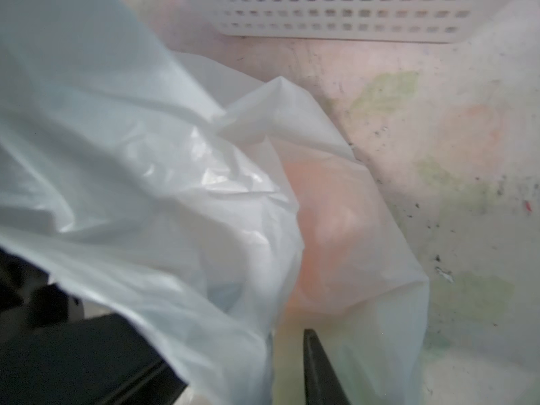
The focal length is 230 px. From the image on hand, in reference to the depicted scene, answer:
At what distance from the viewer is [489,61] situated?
15.0 cm

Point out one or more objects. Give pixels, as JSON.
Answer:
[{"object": "orange fruit", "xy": [332, 238]}]

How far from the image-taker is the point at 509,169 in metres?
0.137

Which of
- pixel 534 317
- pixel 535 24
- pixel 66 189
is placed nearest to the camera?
pixel 66 189

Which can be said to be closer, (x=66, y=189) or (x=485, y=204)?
(x=66, y=189)

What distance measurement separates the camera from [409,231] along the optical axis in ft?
0.483

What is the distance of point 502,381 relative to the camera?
12.2cm

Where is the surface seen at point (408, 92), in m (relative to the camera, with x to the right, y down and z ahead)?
(0.100, -0.073, 0.161)

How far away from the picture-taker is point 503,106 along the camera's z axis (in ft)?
0.471

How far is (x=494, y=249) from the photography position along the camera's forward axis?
0.133 m

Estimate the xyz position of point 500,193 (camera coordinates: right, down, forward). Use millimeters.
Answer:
(147, -6, 137)

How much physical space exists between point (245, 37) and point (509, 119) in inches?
8.01

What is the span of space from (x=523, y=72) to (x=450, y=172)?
3.04 inches

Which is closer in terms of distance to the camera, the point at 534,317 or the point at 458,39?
the point at 534,317

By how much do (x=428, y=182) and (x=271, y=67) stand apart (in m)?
0.146

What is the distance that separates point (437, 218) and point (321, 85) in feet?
0.403

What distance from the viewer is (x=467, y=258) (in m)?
0.136

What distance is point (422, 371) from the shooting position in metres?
0.133
